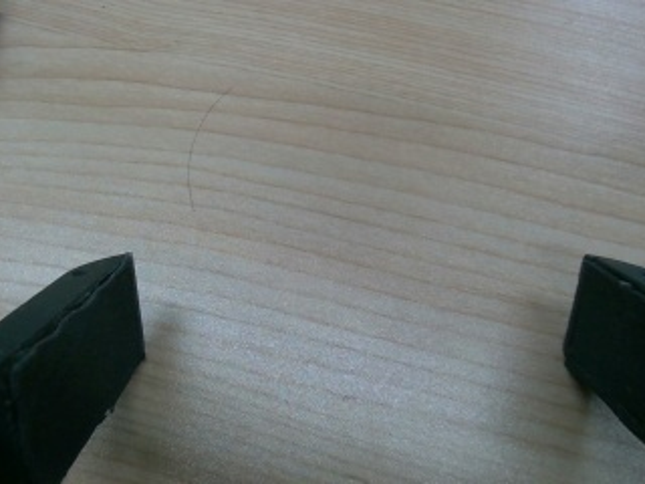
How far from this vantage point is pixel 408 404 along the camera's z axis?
0.295 feet

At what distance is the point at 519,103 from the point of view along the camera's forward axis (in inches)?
5.01

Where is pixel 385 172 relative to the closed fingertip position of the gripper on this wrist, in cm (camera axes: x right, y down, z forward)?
(1.0, -2.5, 0.3)

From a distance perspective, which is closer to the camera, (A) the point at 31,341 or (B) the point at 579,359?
(A) the point at 31,341

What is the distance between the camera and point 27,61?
133 millimetres

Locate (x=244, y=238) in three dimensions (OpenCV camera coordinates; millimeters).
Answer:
(-19, -1, 106)

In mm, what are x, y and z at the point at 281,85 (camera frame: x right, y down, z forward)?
(-12, -46, 129)

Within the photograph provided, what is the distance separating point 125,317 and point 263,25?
107 millimetres

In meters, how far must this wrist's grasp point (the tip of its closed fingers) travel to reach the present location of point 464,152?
0.045

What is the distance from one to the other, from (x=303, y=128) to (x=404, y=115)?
0.094 ft

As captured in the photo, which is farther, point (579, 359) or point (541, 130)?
point (541, 130)

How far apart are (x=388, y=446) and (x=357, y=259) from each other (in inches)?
1.60

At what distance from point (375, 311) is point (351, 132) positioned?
0.169ft

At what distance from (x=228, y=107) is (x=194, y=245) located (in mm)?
44

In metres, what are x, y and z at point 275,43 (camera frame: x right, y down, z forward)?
(-0.015, -0.063, 0.138)

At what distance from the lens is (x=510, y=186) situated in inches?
4.48

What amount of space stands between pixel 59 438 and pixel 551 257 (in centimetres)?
10.4

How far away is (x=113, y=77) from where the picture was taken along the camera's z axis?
130 millimetres

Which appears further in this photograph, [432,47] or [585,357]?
[432,47]

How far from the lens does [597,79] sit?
0.132 metres

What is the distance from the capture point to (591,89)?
0.130m

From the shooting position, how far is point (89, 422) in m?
0.067

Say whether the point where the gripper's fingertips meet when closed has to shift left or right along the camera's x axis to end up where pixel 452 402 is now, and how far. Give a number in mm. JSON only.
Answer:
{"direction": "right", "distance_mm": 20}

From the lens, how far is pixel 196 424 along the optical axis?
8.7 cm

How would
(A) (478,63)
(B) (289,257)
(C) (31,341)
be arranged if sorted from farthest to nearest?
(A) (478,63)
(B) (289,257)
(C) (31,341)

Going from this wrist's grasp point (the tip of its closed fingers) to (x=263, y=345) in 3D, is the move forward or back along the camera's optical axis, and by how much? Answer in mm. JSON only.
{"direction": "back", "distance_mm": 18}

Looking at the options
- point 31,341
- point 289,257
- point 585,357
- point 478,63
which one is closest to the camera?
point 31,341
